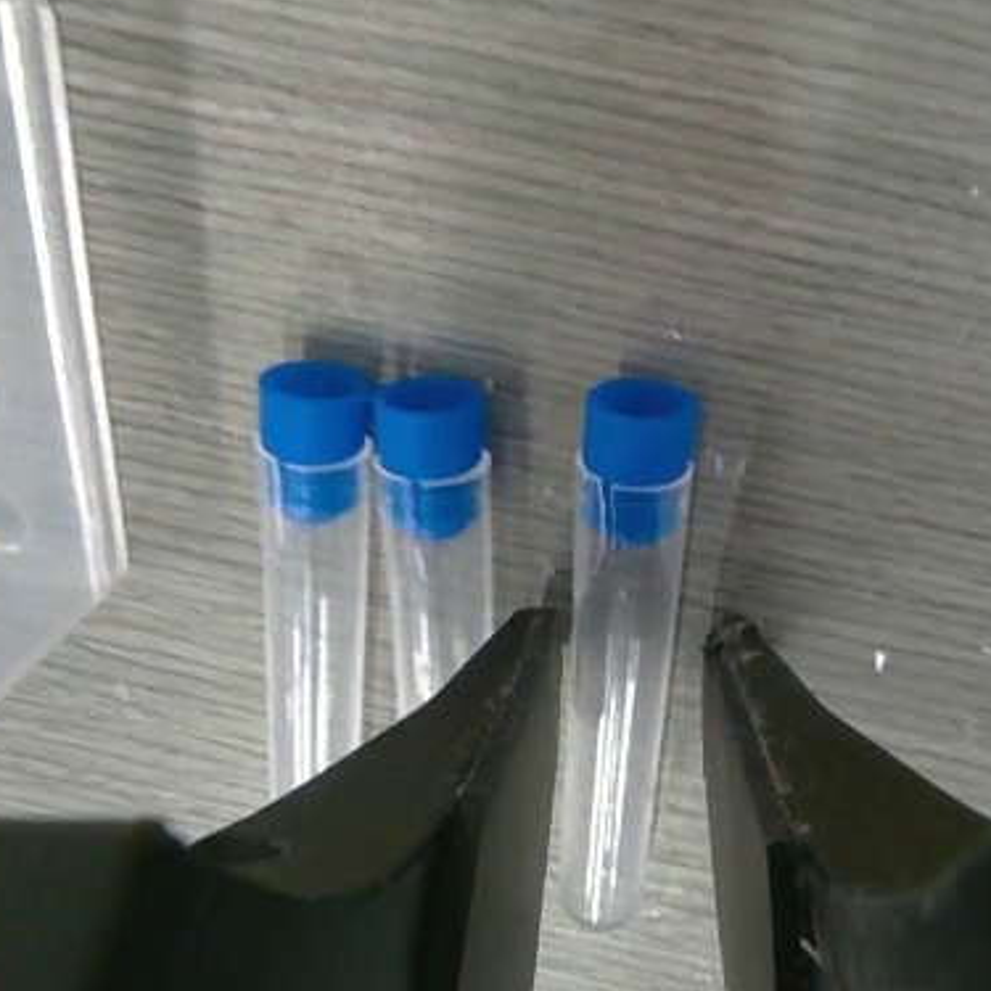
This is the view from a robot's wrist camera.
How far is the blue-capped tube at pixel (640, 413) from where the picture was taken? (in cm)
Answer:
12.9
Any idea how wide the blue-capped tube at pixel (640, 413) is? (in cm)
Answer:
1.3
